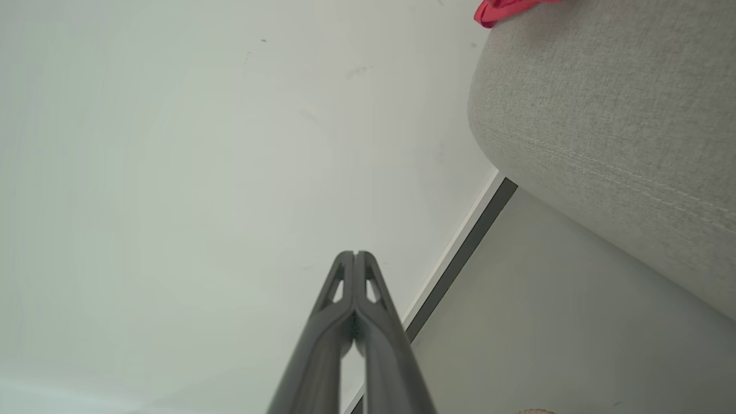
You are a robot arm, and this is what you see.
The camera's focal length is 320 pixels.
For the point at column 619, row 114 versus the point at column 265, row 41, the deeper object is the point at column 265, row 41.
The direct distance between the point at column 265, row 41 and the point at column 324, row 165 works out to 235 mm.
A straight line from the point at column 689, row 387 to the point at column 627, row 68 would be 406 mm long.
The estimated depth of the point at column 44, row 154 from the camera is 558 mm.
Measured from the camera, the closer of the point at column 562, row 132 and the point at column 689, row 387 is the point at column 562, row 132.
